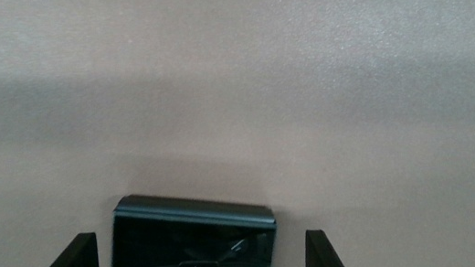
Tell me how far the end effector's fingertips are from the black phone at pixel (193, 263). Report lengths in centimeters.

around 1.2 centimeters

